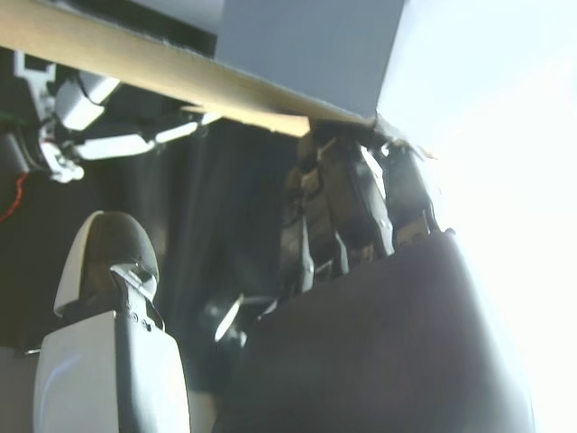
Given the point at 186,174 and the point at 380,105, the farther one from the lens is the point at 186,174.
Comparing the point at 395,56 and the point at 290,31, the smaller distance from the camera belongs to the point at 395,56.
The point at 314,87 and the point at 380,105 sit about 4.0 centimetres from each other.
